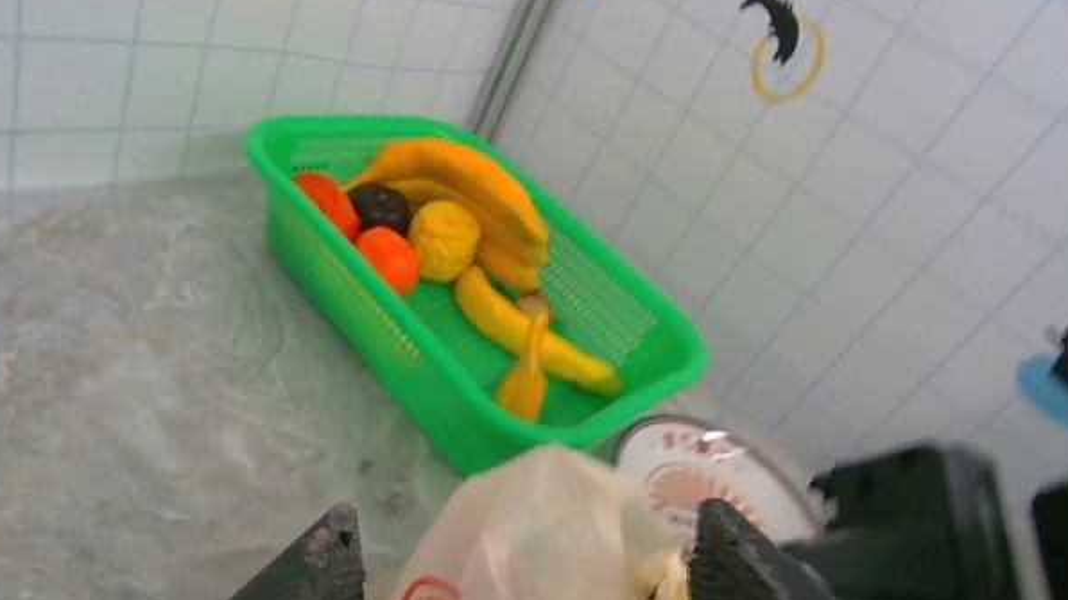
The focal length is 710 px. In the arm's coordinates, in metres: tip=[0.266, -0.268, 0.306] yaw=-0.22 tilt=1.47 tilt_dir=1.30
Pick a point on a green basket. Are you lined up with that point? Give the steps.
Green basket: at (441, 368)
Going straight down, the gripper lands: below the image
Gap right in the image ≈ 0.037 m
Gap up in the image ≈ 0.273 m
Image right, in the arm's axes = (cos(yaw), sin(yaw)) = (cos(-0.22), sin(-0.22)) = (0.976, -0.218)
Image up, in the arm's axes = (-sin(yaw), cos(yaw)) = (0.218, 0.976)
Move = gap right · image right + gap up · image up = 0.037 · (0.976, -0.218) + 0.273 · (0.218, 0.976) = (0.096, 0.258) m
Goal = tip + move = (0.266, -0.268) + (0.096, 0.258) = (0.362, -0.010) m
Length of the move = √(0.096² + 0.258²) = 0.275 m
Lined up (within 0.02 m)? 0.275 ≥ 0.02, so no
